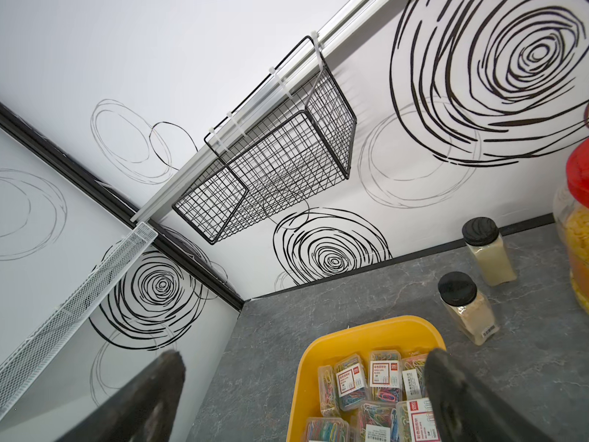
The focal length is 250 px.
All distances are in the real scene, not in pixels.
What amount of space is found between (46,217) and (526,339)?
0.963 m

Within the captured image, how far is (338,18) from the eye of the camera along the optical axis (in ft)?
0.998

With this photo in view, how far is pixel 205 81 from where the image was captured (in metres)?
0.444

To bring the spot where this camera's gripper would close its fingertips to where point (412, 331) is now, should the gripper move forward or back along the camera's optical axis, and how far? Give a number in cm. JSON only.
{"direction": "forward", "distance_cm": 27.3}

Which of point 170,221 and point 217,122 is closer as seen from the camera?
point 217,122

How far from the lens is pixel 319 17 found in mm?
335

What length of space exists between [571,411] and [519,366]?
5.3 cm

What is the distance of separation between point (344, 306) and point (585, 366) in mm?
364

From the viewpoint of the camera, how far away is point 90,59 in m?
0.479

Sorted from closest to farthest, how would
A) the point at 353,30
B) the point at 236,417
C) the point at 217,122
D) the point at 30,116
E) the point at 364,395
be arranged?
the point at 353,30, the point at 364,395, the point at 217,122, the point at 236,417, the point at 30,116

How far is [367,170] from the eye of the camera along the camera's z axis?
475mm

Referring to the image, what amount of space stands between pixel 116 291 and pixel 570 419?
87.5 centimetres

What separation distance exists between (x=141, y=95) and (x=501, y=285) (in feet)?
2.353

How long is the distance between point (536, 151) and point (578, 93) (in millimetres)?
80

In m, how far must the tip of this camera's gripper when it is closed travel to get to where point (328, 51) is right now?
0.356

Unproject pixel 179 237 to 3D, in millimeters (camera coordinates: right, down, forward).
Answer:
(-373, 51, 817)

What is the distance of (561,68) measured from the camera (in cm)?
30.3

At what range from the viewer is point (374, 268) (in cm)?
60.1

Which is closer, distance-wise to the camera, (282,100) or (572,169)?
(572,169)

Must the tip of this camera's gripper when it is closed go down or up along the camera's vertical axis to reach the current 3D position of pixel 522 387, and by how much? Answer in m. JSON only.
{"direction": "down", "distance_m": 0.139}

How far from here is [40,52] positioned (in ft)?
1.637

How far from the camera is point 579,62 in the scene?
29.5 centimetres

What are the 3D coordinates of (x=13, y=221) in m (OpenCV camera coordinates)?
(-0.624, 0.000, 0.574)

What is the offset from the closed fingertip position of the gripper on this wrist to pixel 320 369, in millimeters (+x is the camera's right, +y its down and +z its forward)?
(42, 190, 333)

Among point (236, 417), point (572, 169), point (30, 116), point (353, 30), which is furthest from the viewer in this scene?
point (30, 116)

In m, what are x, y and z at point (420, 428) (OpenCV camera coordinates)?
(0.149, 0.229, 0.286)

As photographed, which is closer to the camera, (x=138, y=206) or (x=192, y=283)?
(x=138, y=206)
